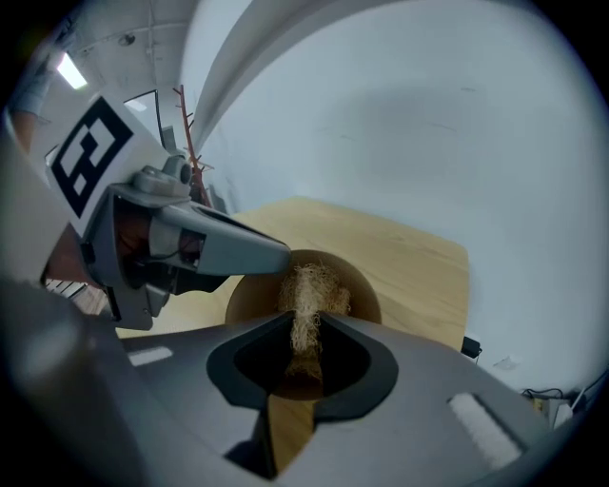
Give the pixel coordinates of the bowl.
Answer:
[255,296]

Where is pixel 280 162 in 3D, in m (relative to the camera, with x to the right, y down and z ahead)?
(-0.108, -0.332, 0.548)

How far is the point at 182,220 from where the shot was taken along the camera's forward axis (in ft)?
0.21

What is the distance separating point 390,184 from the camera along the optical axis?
0.987 ft

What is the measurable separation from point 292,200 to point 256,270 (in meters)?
0.47

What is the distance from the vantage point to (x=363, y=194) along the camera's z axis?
369 millimetres

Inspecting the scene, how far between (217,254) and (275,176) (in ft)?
2.05

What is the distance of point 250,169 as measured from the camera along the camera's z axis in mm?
754

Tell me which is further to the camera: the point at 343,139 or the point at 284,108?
the point at 284,108

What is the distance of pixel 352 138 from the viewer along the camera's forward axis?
0.31m

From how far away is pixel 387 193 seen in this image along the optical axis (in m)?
0.32

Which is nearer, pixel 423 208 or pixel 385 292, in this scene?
pixel 385 292

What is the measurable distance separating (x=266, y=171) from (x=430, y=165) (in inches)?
25.48

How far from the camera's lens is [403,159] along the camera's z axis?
0.826ft

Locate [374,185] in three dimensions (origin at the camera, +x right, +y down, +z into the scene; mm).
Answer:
(174, -145, 332)

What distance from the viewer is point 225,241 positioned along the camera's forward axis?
8.2 centimetres

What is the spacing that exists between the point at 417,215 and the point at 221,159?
55.70 inches

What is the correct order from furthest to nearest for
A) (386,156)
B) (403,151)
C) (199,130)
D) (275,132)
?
(199,130) > (275,132) > (386,156) > (403,151)
